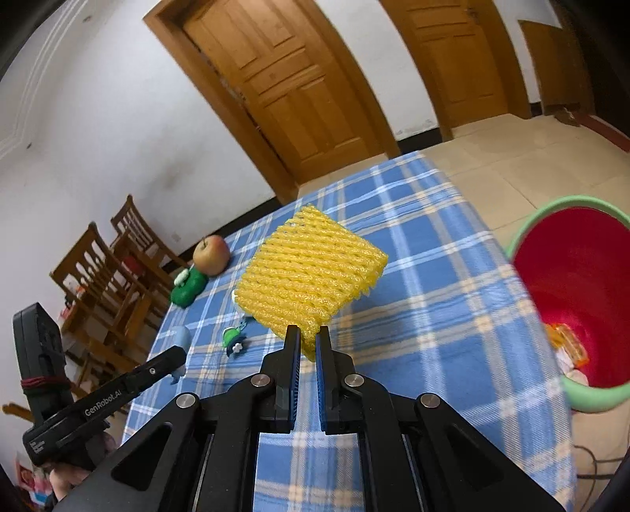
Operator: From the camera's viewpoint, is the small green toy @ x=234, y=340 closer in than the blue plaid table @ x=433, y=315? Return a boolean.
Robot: false
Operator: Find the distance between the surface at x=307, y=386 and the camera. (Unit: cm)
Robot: 18.8 cm
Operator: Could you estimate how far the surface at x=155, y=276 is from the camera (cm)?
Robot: 148.3 cm
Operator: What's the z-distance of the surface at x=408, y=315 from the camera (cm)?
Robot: 18.6 cm
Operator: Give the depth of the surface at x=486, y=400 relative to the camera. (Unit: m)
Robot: 0.108 m
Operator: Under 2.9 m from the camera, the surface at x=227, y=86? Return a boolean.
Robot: true
